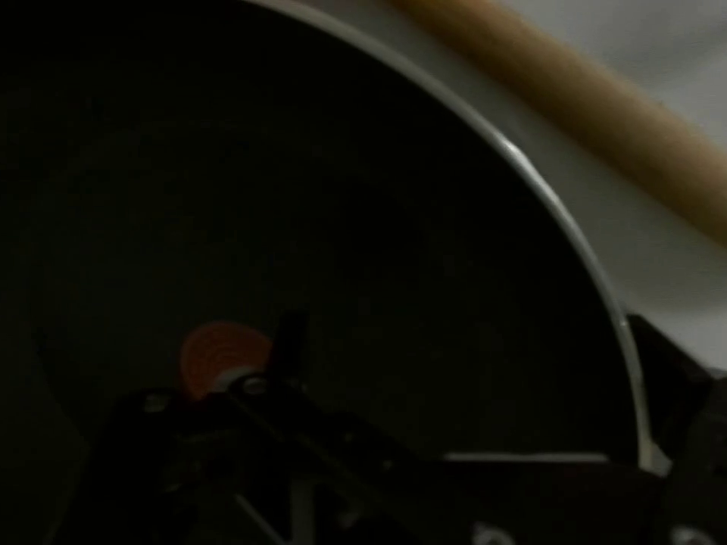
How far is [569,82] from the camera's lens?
167mm

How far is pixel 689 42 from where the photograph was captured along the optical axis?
0.16 m

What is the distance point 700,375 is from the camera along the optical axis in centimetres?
12.4

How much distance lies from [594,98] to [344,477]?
13.5cm

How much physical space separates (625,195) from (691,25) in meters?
0.05

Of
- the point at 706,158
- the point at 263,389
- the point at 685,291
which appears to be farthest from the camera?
the point at 685,291

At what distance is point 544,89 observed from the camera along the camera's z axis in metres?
0.17

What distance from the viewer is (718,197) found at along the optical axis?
0.17 metres

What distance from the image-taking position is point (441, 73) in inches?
7.15

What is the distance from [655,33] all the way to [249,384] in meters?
0.15

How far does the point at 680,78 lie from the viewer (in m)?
0.17

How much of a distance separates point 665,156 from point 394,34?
9.1 centimetres

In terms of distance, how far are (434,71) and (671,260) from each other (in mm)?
101

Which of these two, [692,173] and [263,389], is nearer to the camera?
[263,389]

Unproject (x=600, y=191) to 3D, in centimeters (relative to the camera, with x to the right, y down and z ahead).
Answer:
(7.8, -2.7, 18.5)

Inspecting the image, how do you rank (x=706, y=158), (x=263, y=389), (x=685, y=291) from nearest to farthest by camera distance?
(x=263, y=389) < (x=706, y=158) < (x=685, y=291)

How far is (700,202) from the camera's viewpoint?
0.17m

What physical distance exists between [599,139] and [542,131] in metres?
0.02

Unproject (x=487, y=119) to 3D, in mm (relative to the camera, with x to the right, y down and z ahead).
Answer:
(41, -50, 184)

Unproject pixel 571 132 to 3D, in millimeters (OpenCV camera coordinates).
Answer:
(65, -44, 176)

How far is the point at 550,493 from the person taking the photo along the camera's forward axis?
0.291 ft

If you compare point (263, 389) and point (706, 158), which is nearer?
point (263, 389)
